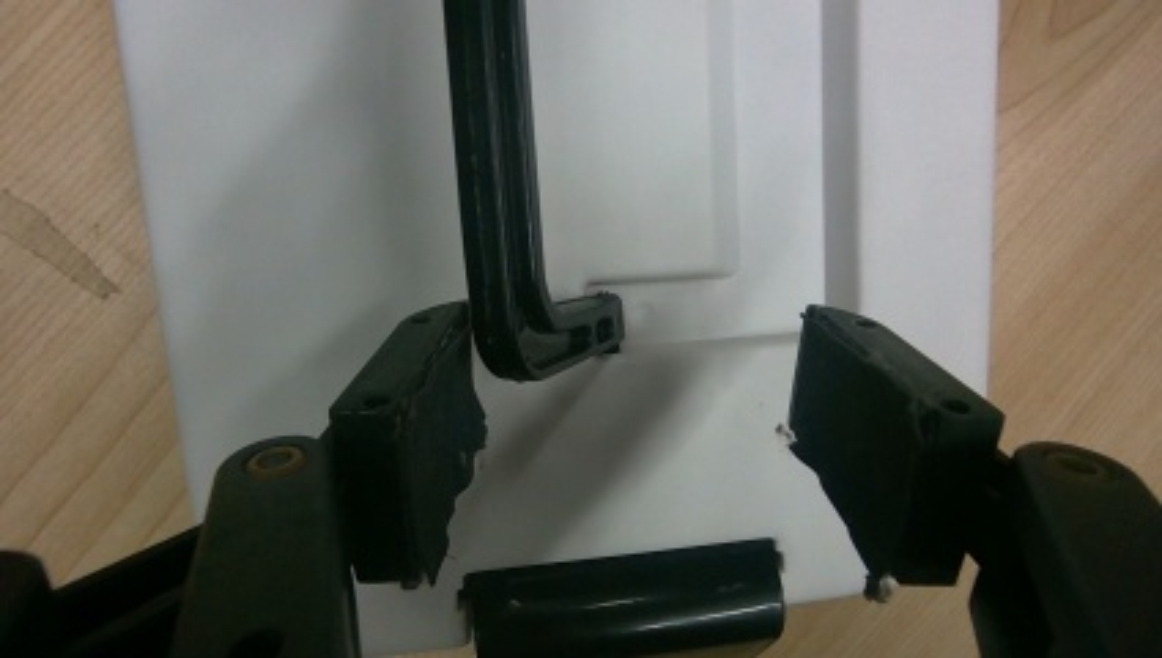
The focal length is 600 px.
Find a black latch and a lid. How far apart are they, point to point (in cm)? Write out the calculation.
Black latch: pixel (623, 604), depth ≈ 12.6 cm
Lid: pixel (645, 165), depth ≈ 12.3 cm
Gap in the image plane ≈ 9.3 cm
Depth gap = 12.6 - 12.3 = 0.3 cm
Distance = sqrt(gap in the image plane^2 + depth gap^2) = sqrt(9.3^2 + 0.3^2) = 9.3 cm
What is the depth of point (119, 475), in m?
0.141
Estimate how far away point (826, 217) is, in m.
0.129
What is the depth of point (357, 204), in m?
0.119
